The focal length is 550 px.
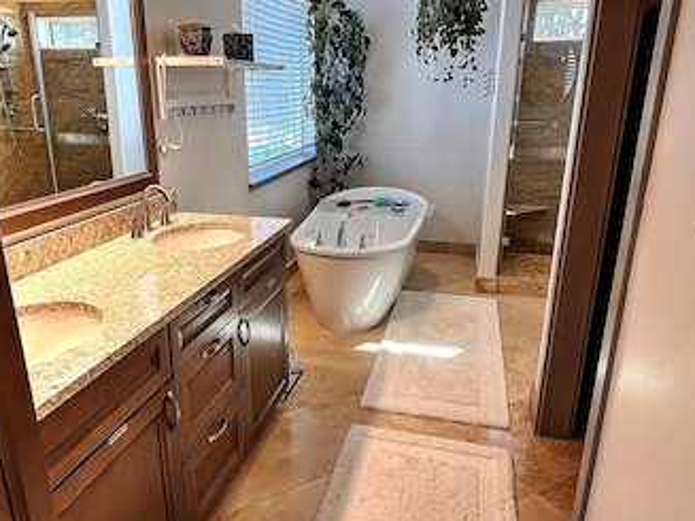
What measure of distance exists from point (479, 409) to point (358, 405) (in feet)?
1.86

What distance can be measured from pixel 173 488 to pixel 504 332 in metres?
2.36

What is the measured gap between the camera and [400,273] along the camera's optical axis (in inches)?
135

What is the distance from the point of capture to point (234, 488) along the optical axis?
2.05 meters

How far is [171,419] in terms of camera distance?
1500 millimetres

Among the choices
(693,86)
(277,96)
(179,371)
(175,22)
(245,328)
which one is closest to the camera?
(693,86)

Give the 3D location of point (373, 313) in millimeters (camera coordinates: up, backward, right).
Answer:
(-329, -3367, 143)

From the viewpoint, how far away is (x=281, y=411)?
8.35 ft

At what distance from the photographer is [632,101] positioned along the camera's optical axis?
6.53 feet

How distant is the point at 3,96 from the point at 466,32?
11.1 feet

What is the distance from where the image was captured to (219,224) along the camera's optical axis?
229 cm

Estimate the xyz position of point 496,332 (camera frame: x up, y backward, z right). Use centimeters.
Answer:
(-44, -340, 89)

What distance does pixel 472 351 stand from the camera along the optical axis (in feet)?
10.3

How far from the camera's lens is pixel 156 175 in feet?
7.61

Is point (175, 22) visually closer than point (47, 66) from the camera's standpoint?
No

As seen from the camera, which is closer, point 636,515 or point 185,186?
point 636,515

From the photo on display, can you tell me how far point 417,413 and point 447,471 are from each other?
394 mm

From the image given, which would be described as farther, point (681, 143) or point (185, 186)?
point (185, 186)

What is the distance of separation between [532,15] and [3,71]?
358cm

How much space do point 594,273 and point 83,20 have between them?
207 cm

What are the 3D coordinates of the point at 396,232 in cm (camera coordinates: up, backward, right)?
(19, -397, 33)

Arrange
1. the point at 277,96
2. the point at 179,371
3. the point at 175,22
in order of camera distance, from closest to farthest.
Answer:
the point at 179,371
the point at 175,22
the point at 277,96

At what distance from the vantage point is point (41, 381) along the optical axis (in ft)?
3.47
